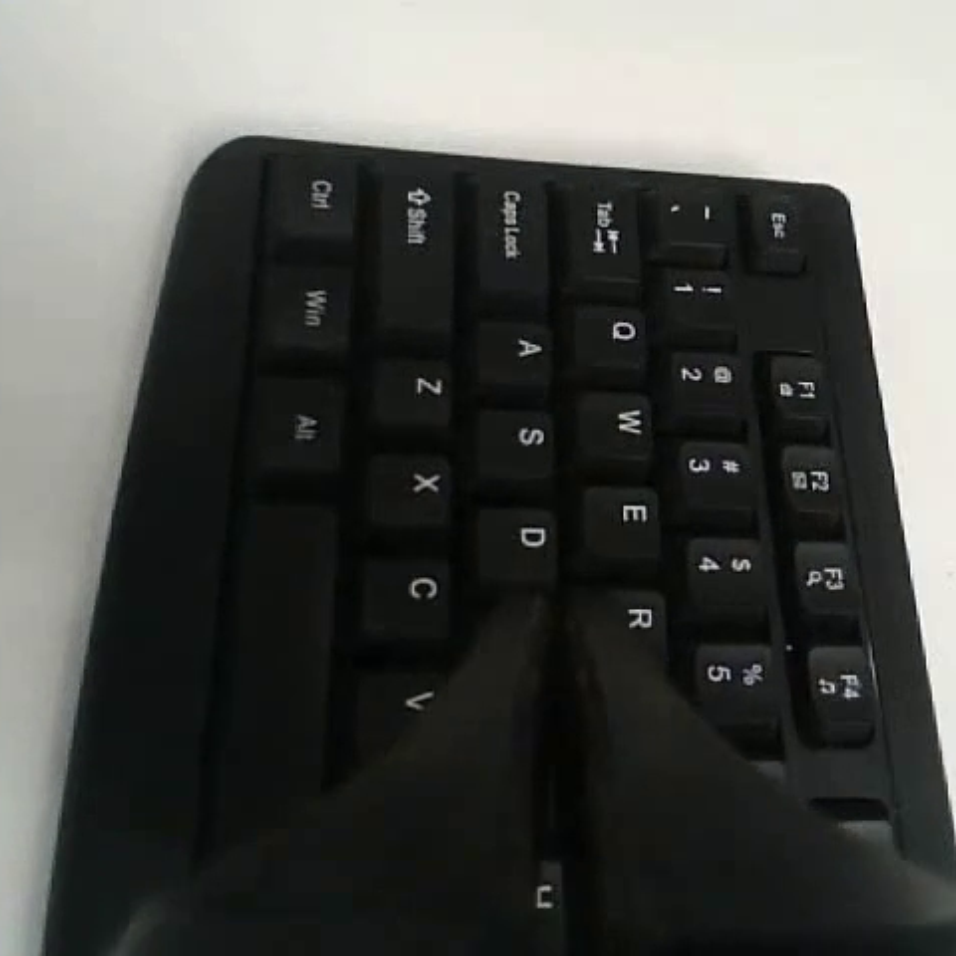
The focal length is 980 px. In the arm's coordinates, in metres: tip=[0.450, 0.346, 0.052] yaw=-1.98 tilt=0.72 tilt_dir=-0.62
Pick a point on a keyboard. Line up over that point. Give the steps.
Keyboard: at (445, 383)
Spot straight below the gripper: (482, 736)
Offset right in the picture ≈ -0.011 m
Offset up in the picture ≈ 0.062 m
Picture right, in the arm's axes = (cos(yaw), sin(yaw)) = (cos(-1.98), sin(-1.98)) = (-0.398, -0.917)
Picture up, in the arm's axes = (-sin(yaw), cos(yaw)) = (0.917, -0.398)
Move = offset right × picture right + offset up × picture up = -0.011 × (-0.398, -0.917) + 0.062 × (0.917, -0.398) = (0.061, -0.015) m
New position = tip + move = (0.450, 0.346) + (0.061, -0.015) = (0.511, 0.331) m
Distance to move = √(0.061² + (-0.015)²) = 0.063 m
Lined up already (within 0.02 m)? 0.063 ≥ 0.02, so no
